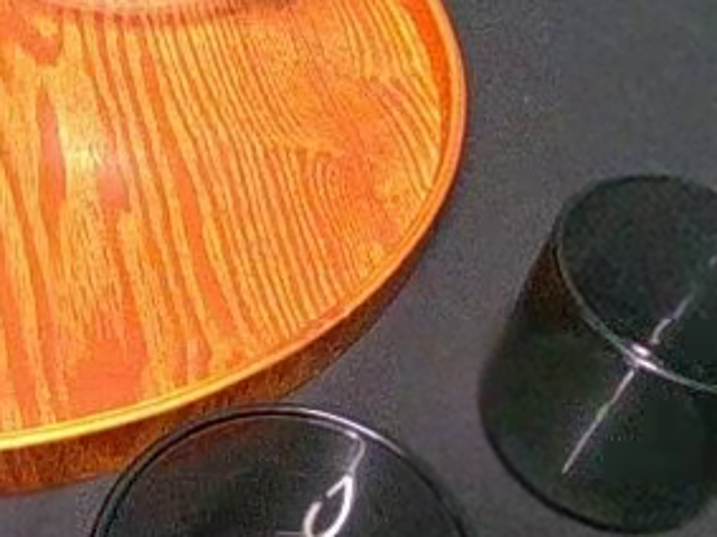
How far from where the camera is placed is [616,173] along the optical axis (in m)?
0.338

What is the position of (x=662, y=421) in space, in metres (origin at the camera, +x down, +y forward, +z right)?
(0.032, 0.212, 0.062)

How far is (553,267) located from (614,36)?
0.202 metres

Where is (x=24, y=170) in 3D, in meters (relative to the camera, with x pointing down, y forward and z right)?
(-0.028, 0.282, -0.097)

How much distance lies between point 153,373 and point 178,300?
0.98 inches

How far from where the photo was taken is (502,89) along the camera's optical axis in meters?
0.358

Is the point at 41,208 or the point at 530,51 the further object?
the point at 530,51

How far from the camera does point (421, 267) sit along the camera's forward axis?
0.959 ft

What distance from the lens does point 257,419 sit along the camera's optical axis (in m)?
0.181

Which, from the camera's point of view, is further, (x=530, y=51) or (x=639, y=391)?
(x=530, y=51)

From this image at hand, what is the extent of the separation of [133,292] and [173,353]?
2.3cm

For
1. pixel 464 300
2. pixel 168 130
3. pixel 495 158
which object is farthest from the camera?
pixel 495 158

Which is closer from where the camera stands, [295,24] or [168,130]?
[168,130]

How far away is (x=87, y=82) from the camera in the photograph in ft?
1.031

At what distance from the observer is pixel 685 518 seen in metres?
0.244

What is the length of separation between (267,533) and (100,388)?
0.066m

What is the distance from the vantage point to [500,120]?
34.5 centimetres

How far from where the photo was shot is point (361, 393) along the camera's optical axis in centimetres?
25.7

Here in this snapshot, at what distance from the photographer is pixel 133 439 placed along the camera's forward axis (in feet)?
0.723

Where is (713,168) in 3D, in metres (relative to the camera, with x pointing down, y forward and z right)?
(-0.033, 0.348, 0.117)

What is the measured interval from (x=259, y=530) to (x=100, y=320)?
84mm

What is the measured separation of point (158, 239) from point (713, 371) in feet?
0.492

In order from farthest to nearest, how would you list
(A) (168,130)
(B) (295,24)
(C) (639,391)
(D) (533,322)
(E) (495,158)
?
(B) (295,24) → (E) (495,158) → (A) (168,130) → (D) (533,322) → (C) (639,391)
